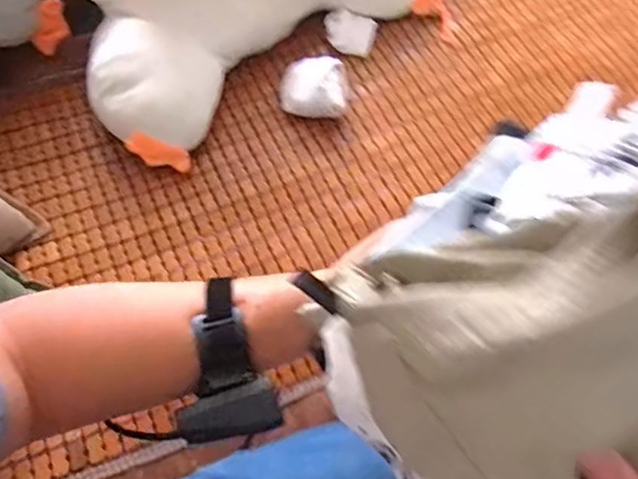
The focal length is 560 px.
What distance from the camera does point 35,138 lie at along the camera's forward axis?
746 millimetres

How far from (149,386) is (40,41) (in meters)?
0.589

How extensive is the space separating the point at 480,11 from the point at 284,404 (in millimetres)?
680

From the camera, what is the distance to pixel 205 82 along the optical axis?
733 mm

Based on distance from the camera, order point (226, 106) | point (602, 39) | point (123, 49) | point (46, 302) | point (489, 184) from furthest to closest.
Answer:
point (602, 39), point (226, 106), point (123, 49), point (46, 302), point (489, 184)

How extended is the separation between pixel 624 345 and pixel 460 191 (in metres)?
0.122

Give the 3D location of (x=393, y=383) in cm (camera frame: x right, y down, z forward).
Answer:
(2.9, 5.6, 21.6)

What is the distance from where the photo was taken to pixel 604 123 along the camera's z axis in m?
0.285

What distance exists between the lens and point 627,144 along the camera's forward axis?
0.842 ft

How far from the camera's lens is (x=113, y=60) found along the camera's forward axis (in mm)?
694

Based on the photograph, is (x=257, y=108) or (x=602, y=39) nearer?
(x=257, y=108)

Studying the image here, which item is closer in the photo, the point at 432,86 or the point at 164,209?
the point at 164,209

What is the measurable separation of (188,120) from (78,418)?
44.6 cm

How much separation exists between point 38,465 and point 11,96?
19.24 inches

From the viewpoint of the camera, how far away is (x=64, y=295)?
374 mm

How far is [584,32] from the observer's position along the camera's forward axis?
880 millimetres

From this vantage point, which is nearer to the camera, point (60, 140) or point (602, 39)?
point (60, 140)

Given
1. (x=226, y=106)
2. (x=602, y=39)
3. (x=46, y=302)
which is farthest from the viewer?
(x=602, y=39)

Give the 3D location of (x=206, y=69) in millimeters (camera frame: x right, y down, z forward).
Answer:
(-148, -223, 732)

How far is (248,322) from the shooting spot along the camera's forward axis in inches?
15.57

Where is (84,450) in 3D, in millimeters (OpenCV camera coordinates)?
(-245, 221, 587)

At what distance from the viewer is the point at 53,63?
2.578 ft

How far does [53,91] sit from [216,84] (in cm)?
23.6
